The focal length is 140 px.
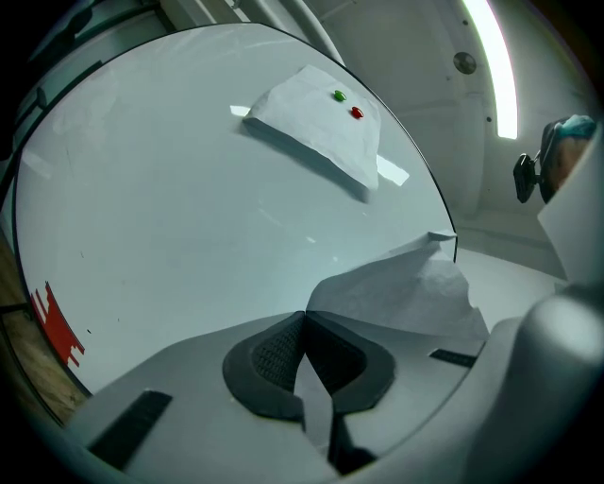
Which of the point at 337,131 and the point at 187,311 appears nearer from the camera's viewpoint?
the point at 187,311

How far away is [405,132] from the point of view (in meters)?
0.321

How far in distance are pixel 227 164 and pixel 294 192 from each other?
0.077 meters

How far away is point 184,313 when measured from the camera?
95 millimetres

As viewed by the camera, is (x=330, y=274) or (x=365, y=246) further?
(x=365, y=246)

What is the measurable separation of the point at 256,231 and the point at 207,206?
0.051m

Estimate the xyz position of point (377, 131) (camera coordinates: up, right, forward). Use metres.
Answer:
(0.236, 0.160, 0.241)

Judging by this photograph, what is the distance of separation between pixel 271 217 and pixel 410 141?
49.4cm

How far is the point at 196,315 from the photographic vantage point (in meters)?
0.100

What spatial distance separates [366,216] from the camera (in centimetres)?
19.1

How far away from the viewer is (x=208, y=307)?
0.105 metres

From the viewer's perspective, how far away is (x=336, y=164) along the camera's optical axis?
168mm

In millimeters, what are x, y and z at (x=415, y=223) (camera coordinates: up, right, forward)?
(38, 235, 252)

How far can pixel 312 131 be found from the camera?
6.35 inches

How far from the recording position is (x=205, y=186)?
0.375 feet

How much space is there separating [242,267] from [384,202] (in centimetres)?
22.8

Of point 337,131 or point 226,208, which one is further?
point 337,131

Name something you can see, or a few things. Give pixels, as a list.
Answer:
- sheet (406,294)
